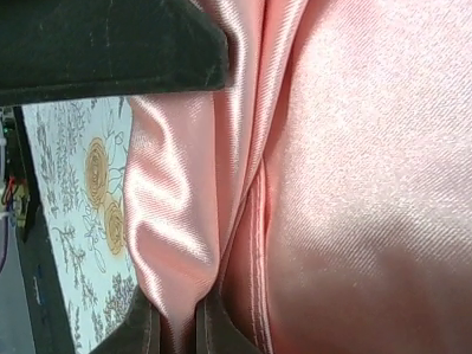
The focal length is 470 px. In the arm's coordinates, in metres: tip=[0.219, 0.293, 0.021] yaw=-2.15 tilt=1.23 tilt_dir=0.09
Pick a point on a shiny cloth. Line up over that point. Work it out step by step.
Shiny cloth: at (367, 190)
Spot straight below the gripper: (214, 293)
Gap right in the picture: about 0.061 m
Gap up in the picture: about 0.031 m
Picture right, in the arm's axes = (cos(yaw), sin(yaw)) = (cos(-2.15), sin(-2.15)) = (-0.547, -0.837)
Picture up, in the arm's axes = (-sin(yaw), cos(yaw)) = (0.837, -0.547)
Move = gap right * picture right + gap up * picture up = 0.061 * (-0.547, -0.837) + 0.031 * (0.837, -0.547) = (-0.007, -0.068) m
Target = tip + move = (0.219, 0.293) + (-0.007, -0.068) = (0.212, 0.225) m
Length of the move = sqrt((-0.007)^2 + (-0.068)^2) = 0.068 m
Lined up to begin with (within 0.02 m)? 0.068 >= 0.02, so no
